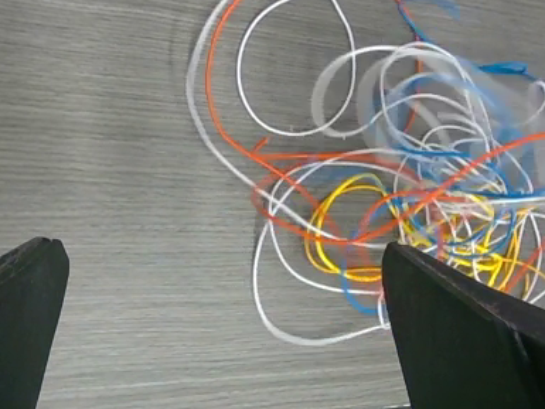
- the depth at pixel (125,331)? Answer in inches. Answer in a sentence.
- Relative to the camera, pixel (125,331) sits at a depth of 11.4 in.
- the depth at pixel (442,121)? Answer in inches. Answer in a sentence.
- Relative to the camera, pixel (442,121) sits at a depth of 13.8 in.
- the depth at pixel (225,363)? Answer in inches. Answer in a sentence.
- Relative to the camera, pixel (225,363) sits at a depth of 12.4 in.
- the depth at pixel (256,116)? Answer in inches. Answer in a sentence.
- Relative to the camera, pixel (256,116) sits at a depth of 11.8 in.
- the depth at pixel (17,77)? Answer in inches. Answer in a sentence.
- Relative to the camera, pixel (17,77) sits at a depth of 9.7 in.
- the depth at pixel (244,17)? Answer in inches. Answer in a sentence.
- Relative to the camera, pixel (244,17) sits at a depth of 11.3 in.
